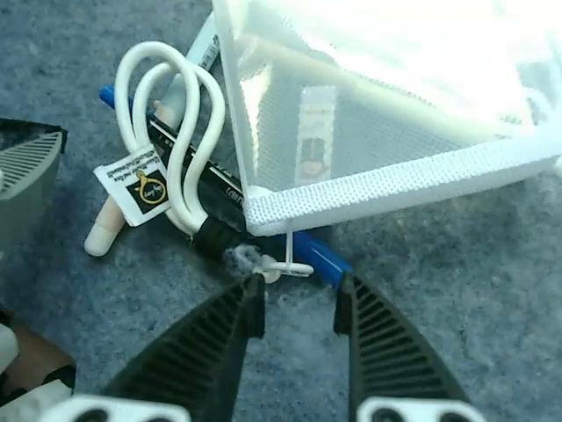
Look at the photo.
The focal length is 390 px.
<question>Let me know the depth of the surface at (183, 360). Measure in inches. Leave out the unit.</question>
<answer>3.5</answer>
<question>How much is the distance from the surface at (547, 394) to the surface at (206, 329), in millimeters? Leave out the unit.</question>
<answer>145</answer>
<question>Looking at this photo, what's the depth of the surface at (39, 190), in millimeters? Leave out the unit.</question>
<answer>152</answer>
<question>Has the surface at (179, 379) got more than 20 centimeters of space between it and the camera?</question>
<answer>no</answer>
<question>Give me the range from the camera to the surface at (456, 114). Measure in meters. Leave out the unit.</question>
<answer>0.156</answer>
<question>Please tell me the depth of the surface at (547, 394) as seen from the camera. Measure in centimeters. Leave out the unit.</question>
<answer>16.0</answer>
